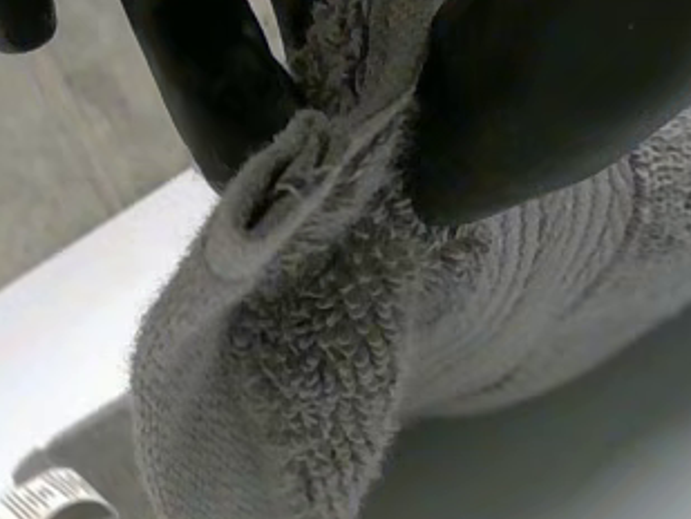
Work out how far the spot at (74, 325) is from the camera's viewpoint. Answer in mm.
Depth: 561 mm.
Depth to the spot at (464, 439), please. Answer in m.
Roughly 0.320 m from the viewpoint.
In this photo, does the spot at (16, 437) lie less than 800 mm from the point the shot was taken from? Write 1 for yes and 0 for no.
1
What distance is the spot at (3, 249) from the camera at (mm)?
The spot at (3, 249) sits about 696 mm away.
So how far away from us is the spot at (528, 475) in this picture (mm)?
Close to 294 mm.
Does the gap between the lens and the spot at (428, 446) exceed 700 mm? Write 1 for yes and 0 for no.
0
